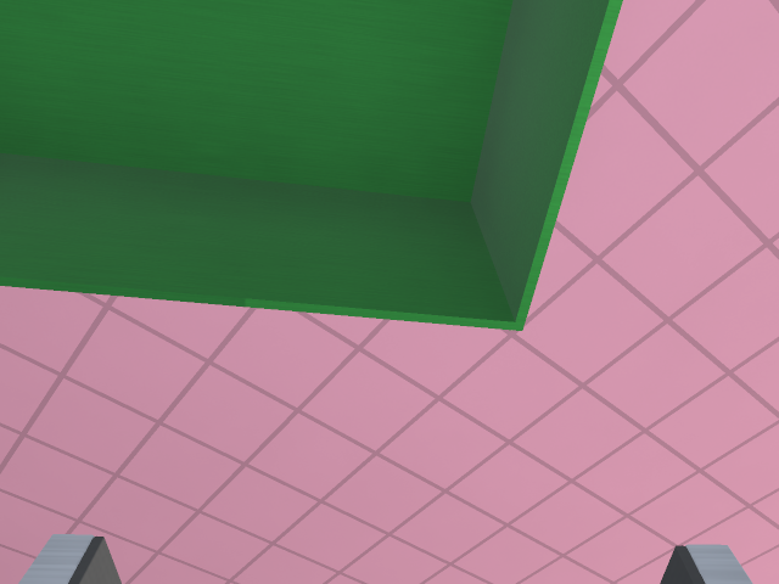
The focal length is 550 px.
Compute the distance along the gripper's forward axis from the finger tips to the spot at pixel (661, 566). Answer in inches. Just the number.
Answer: 4.6
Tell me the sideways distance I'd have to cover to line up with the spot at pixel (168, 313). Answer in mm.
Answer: left: 79
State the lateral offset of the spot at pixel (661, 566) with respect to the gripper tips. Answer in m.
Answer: right: 0.139
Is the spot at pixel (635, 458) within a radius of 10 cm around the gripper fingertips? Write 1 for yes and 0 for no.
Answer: 0
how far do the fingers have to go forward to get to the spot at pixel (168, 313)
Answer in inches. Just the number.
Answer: 4.1
